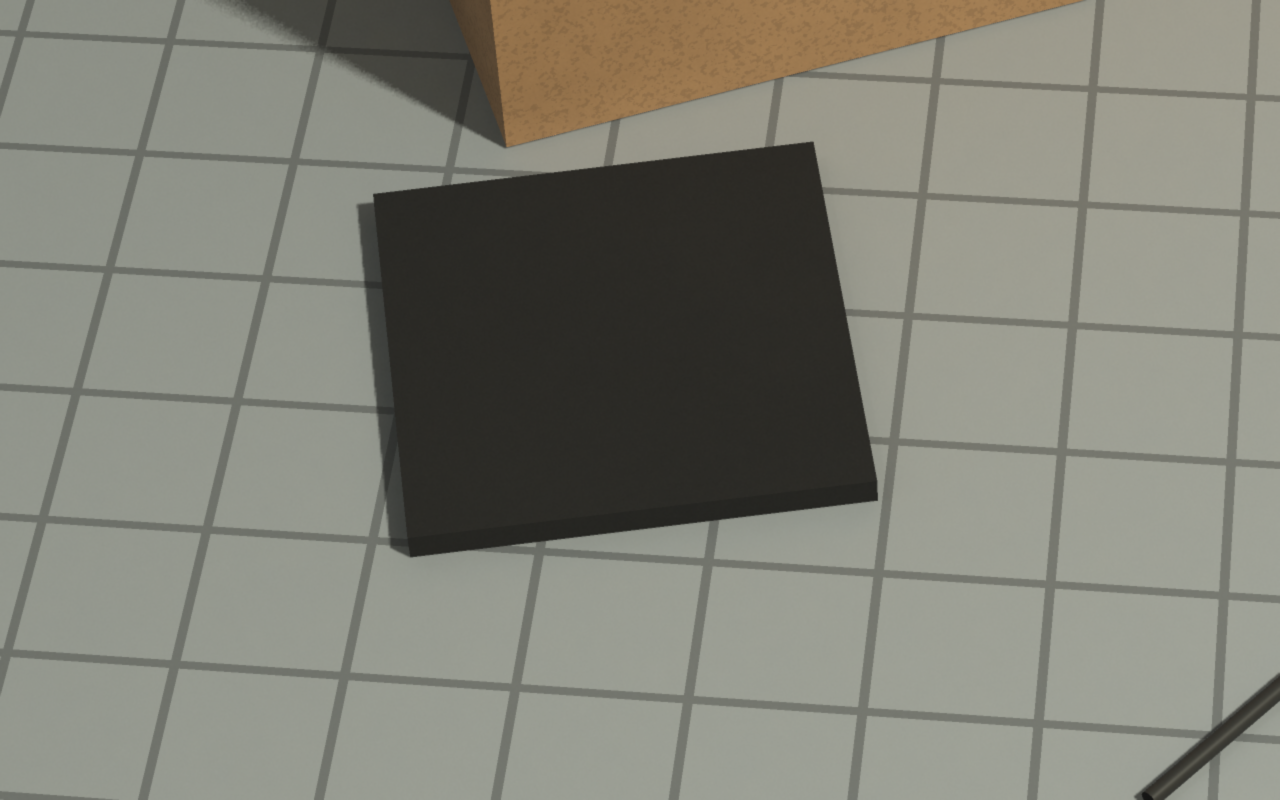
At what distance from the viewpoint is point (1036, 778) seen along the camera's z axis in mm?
980

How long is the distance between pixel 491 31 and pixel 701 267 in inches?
2.98

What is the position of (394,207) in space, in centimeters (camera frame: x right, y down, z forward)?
(-5.9, -4.6, 108.8)

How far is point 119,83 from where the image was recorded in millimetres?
1130

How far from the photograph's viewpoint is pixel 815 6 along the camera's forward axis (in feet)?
3.62

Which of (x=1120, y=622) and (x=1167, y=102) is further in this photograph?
(x=1167, y=102)

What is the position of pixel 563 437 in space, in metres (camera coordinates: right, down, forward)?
(-0.017, 0.009, 1.039)

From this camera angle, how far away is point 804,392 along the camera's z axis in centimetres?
104.4

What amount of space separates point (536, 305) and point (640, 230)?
0.03 metres

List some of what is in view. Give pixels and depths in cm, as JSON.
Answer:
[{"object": "tile", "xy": [619, 350], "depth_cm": 105.5}]

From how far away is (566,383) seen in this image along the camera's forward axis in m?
1.05

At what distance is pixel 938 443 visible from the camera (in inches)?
41.00

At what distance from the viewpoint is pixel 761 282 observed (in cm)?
106.7

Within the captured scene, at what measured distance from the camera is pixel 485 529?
102.4 centimetres

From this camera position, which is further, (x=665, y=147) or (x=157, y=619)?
(x=665, y=147)

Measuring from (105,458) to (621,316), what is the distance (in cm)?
12.4

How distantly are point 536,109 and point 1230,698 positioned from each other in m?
0.23

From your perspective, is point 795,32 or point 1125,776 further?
point 795,32
